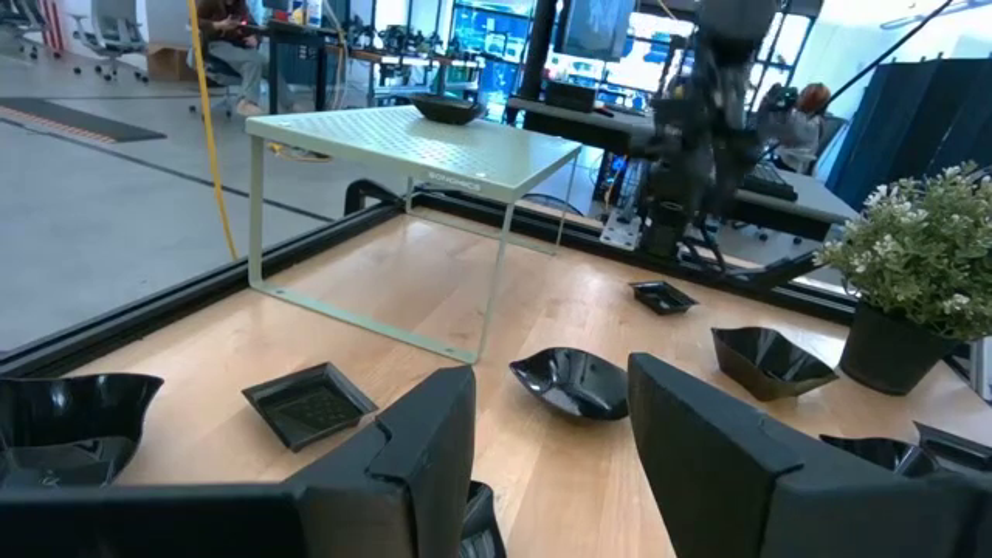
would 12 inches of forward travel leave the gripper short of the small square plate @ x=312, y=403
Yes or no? No.
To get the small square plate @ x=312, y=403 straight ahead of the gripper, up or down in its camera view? down
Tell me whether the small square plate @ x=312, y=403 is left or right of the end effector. left
